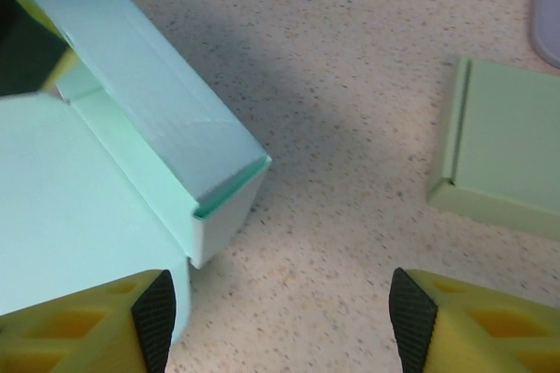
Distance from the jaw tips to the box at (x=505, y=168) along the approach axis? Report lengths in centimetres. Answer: 13.8
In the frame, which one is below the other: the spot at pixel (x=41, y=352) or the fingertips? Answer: the spot at pixel (x=41, y=352)
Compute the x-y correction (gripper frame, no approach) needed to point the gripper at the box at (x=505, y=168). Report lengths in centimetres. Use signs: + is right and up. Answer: 14.4, -4.2
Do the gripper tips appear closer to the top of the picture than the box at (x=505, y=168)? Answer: no
